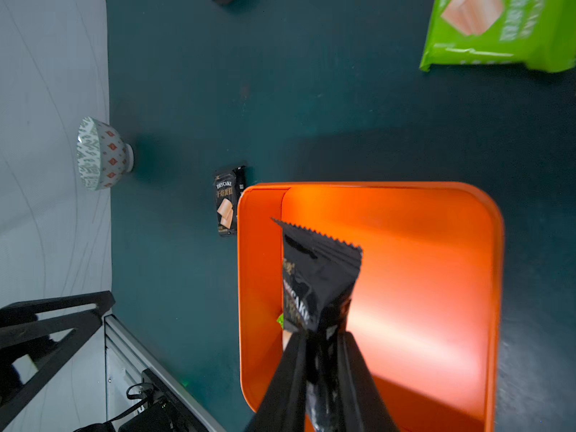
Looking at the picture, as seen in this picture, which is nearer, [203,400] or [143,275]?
[203,400]

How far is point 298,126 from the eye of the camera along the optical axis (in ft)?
0.804

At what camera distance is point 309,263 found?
9.2 centimetres

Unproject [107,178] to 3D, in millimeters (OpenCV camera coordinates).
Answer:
(-292, -58, 426)

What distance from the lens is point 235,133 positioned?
302mm

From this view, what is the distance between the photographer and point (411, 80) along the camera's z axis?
177mm

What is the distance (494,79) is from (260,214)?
0.641 ft

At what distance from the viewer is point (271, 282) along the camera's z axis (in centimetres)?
23.8

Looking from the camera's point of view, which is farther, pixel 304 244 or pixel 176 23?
pixel 176 23

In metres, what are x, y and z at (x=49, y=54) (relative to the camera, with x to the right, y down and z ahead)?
(-0.429, -0.273, 0.481)

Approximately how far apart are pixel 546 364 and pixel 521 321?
0.025 meters

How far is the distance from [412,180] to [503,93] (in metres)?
0.074

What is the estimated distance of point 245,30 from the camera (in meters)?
0.285

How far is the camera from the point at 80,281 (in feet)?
1.834

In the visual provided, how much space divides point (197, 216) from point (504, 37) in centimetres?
35.7

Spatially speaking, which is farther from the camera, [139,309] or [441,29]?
[139,309]

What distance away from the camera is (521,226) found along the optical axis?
13.8cm

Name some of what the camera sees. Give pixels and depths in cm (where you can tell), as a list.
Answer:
- black packet (318,285)
- patterned bowl (100,153): 40.6 cm
